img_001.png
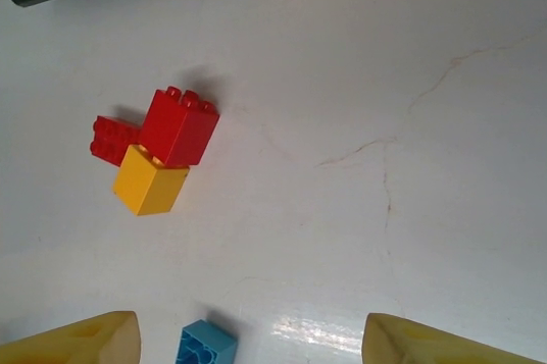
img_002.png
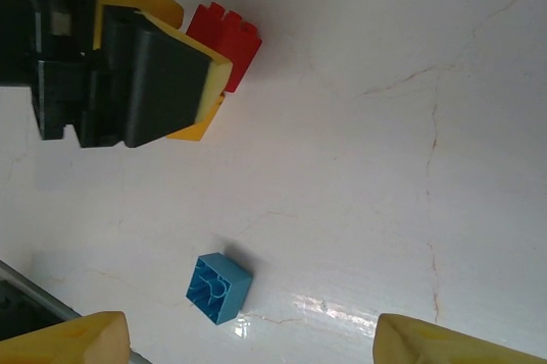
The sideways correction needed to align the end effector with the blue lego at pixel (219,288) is 2.0 cm to the left.
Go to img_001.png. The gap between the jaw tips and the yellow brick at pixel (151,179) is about 18.2 cm.
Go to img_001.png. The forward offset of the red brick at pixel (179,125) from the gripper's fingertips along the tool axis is 16.6 cm.
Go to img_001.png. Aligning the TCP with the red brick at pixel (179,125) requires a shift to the left.
